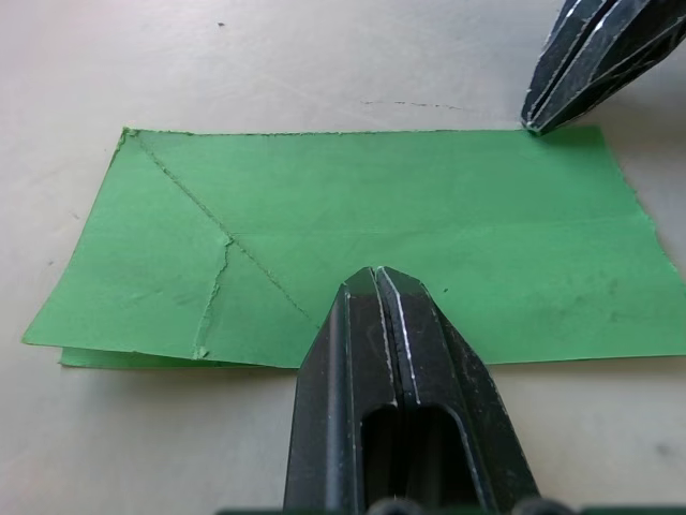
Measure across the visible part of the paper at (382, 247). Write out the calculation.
True size ≈ 14.8 cm
Opposite edges: (76, 249), (658, 246)
Size in the image = √((658 - 76)² + (249 - 246)²) = 582 px
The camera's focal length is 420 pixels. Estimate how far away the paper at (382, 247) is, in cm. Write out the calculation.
Distance from the camera = focal length · true size / size in the image = 420 · 14.8 / 582 = 10.7 cm
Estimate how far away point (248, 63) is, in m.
0.153
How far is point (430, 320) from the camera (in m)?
0.070
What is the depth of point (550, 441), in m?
0.086
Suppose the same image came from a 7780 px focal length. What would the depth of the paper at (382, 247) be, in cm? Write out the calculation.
Distance from the camera = focal length · true size / size in the image = 7780 · 14.8 / 582 = 197.8 cm
